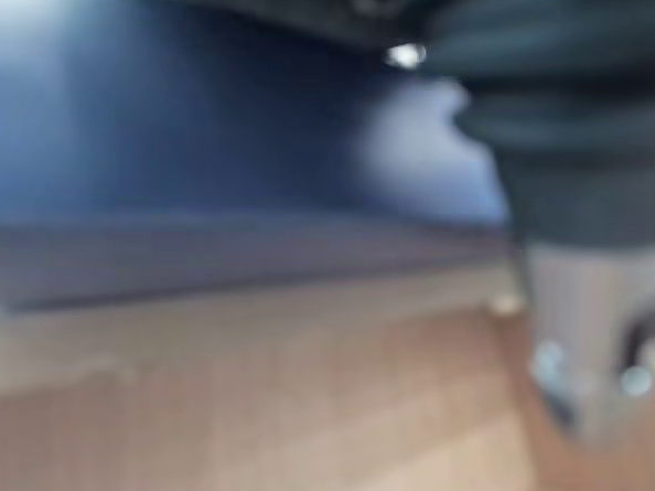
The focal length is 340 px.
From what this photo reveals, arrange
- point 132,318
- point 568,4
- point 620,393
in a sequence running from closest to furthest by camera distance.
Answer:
point 568,4 < point 620,393 < point 132,318

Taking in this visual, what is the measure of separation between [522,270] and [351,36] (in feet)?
0.21

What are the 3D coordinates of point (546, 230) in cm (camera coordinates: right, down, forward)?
(4.4, -0.3, 6.9)

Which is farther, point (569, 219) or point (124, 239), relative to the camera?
point (124, 239)

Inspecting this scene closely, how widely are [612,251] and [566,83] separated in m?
0.04

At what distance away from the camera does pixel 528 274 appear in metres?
0.08

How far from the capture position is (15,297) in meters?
0.10

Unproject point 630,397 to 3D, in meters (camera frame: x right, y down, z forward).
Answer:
(0.082, 0.041, 0.089)

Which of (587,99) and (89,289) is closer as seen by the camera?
(587,99)

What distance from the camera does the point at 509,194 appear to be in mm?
71

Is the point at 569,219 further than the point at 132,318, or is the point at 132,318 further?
the point at 132,318

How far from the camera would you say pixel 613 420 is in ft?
0.30

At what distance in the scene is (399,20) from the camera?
0.238 ft

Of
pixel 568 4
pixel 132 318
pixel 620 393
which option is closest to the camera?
pixel 568 4

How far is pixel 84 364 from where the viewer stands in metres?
0.11

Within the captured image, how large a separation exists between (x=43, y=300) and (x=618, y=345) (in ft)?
0.51

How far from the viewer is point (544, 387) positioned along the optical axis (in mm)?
94

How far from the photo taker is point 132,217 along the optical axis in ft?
0.28

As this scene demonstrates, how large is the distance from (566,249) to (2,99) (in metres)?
0.12

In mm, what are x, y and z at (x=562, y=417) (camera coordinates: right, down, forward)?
(68, 50, 96)

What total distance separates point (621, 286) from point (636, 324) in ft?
0.05

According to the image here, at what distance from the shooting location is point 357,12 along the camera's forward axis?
0.239 ft
